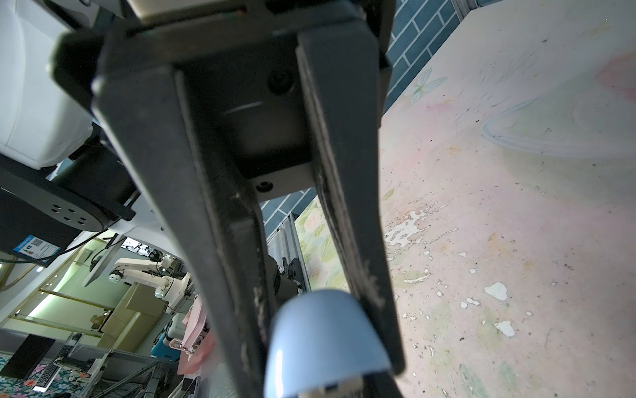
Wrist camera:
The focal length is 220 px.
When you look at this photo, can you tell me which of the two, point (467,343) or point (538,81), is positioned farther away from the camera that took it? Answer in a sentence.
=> Point (538,81) is the farther one.
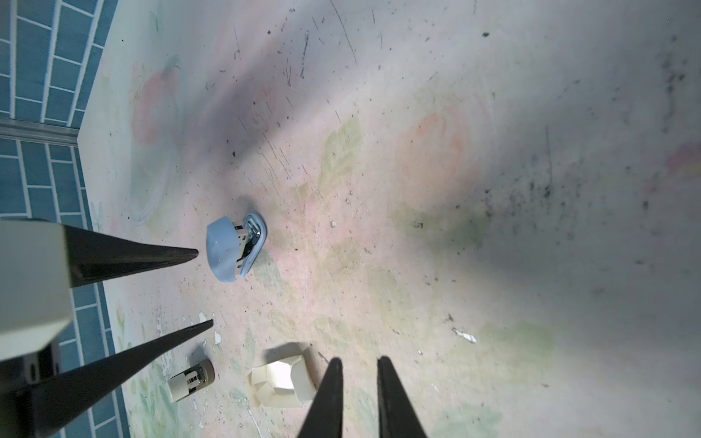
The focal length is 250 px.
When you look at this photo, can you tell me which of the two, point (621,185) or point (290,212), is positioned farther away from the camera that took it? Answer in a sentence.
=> Point (290,212) is the farther one.
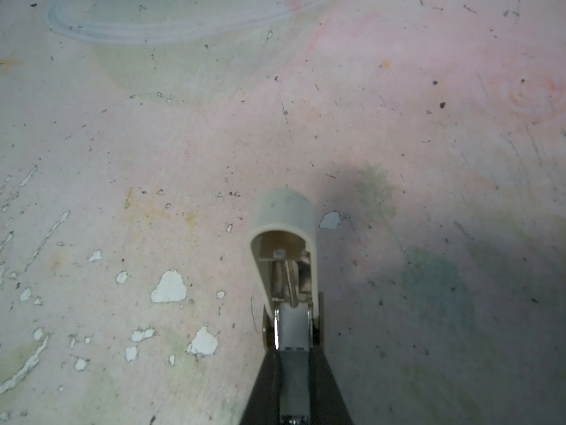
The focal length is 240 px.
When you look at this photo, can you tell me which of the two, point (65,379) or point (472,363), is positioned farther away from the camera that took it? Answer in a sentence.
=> Point (65,379) is the farther one.
